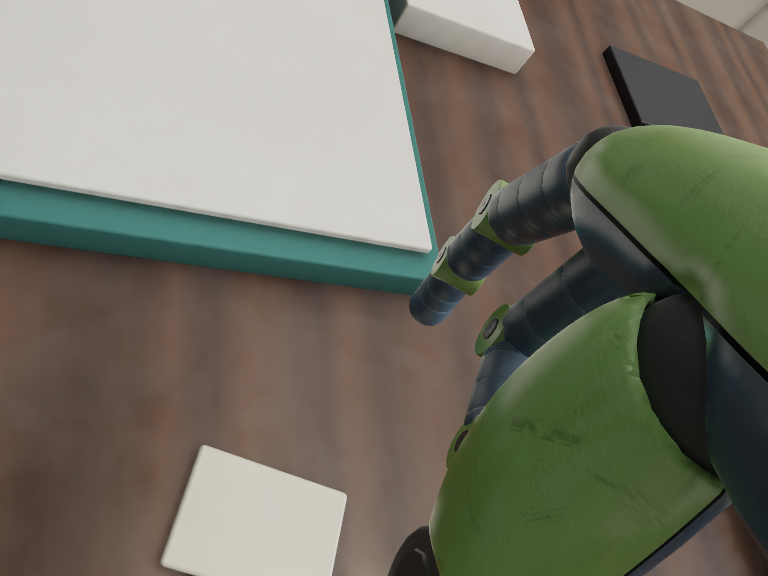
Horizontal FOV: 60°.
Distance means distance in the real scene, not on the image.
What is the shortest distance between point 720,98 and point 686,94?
9.8 cm

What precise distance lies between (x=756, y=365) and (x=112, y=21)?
14.08 inches

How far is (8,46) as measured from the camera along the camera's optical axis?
30.5 centimetres

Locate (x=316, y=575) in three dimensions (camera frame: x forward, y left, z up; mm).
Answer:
(278, 28, -120)

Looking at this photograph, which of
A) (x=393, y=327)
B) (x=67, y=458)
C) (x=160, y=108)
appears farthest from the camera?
(x=393, y=327)

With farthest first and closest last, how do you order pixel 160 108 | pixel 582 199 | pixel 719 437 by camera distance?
pixel 160 108, pixel 582 199, pixel 719 437

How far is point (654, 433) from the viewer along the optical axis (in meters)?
0.075

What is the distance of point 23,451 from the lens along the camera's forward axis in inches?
9.96

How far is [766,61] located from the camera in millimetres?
879

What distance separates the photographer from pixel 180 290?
317mm

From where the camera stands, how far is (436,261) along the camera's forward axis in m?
0.213

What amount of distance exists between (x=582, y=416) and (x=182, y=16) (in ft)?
1.173

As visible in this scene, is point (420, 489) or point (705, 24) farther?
point (705, 24)

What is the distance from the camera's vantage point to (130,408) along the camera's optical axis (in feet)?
0.917

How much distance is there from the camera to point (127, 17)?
348 mm

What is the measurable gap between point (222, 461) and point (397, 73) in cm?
27.3

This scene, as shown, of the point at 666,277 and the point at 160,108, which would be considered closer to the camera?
the point at 666,277

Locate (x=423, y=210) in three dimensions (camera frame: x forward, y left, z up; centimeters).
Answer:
(38.2, -2.3, 4.4)

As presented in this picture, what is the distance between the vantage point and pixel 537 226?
0.504 feet

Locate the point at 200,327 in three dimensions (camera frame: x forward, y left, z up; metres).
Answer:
(0.312, 0.086, -0.018)

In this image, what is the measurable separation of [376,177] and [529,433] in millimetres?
305

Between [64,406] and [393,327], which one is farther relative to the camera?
[393,327]
